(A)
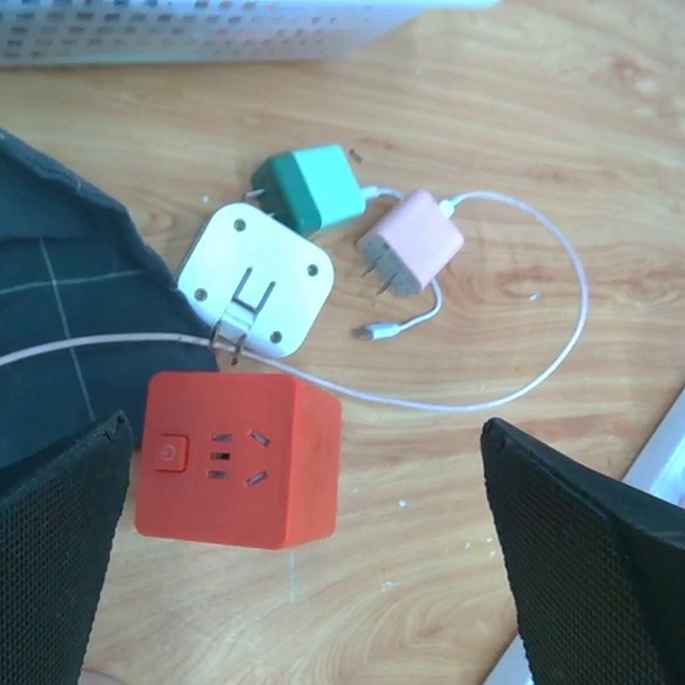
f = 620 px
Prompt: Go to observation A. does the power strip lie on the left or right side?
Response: Right

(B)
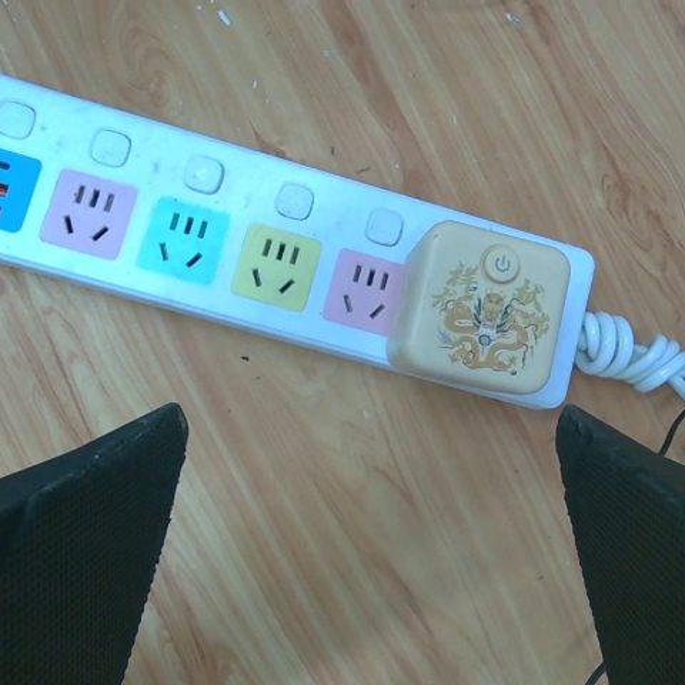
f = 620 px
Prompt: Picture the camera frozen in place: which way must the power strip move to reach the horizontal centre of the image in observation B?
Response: Right

